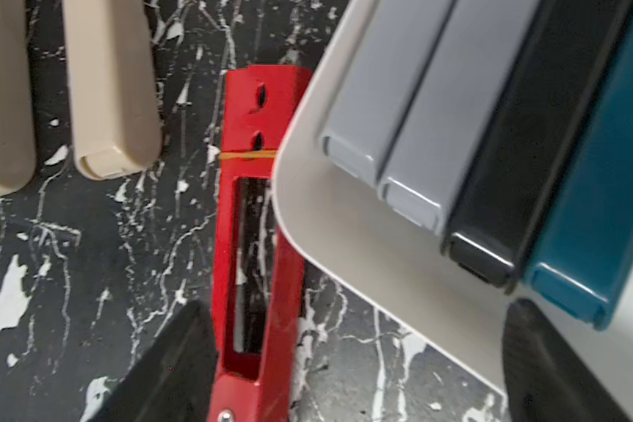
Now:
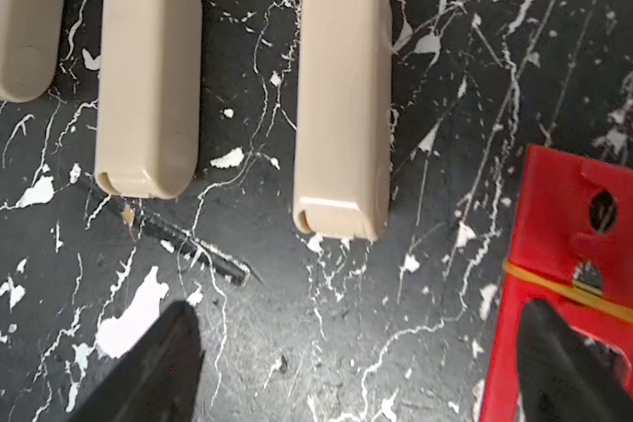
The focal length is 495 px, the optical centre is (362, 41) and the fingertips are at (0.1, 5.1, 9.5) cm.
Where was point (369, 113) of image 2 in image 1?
[113, 79]
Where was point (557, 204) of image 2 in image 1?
[240, 102]
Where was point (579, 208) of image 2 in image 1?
[250, 99]
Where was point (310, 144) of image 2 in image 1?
[80, 113]
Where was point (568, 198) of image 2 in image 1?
[245, 96]
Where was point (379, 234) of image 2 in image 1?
[148, 167]
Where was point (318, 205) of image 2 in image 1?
[92, 153]
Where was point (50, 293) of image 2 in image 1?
out of view
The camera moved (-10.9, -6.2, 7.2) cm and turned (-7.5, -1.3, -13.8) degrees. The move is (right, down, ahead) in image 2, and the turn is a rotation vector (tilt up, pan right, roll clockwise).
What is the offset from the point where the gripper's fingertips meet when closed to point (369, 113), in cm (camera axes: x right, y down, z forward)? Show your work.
In image 1: (113, 79)
Lens distortion: small
Corrected for the turn = (113, 79) rotated by (7.5, 1.3, 13.8) degrees = (131, -44)
Parallax in x = 131 − 369 = -238 px
Pixels from centre = 131 − 362 = -231 px
Depth = (focal length × move right − pixels from centre × move ahead) ÷ parallax = (495 × (-10.9) − (-231) × 7.2) ÷ (-238) = (-5395.5 − (-1663.2)) ÷ (-238) = -3732.3 ÷ (-238) = 15.7 cm
Right of the camera ≈ 0.2 cm
Down from the camera ≈ 2.1 cm
From the fingertips = (right, down, depth) − fingertips = (0.2, 2.1, 15.7) − (0.1, 5.1, 9.5) = (0.1, -3.0, 6.2) cm
Is that point where the fingertips would close? no
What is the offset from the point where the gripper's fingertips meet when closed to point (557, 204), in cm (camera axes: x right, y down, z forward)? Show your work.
In image 1: (240, 102)
Lens distortion: small
Corrected for the turn = (240, 102) rotated by (7.5, 1.3, 13.8) degrees = (249, 8)
Parallax in x = 249 − 557 = -308 px
Pixels from centre = 249 − 362 = -113 px
Depth = (focal length × move right − pixels from centre × move ahead) ÷ parallax = (495 × (-10.9) − (-113) × 7.2) ÷ (-308) = (-5395.5 − (-813.6)) ÷ (-308) = -4581.9 ÷ (-308) = 14.9 cm
Right of the camera ≈ 5.9 cm
Down from the camera ≈ 4.6 cm
From the fingertips = (right, down, depth) − fingertips = (5.9, 4.6, 14.9) − (0.1, 5.1, 9.5) = (5.8, -0.5, 5.4) cm
Is that point where the fingertips would close? no
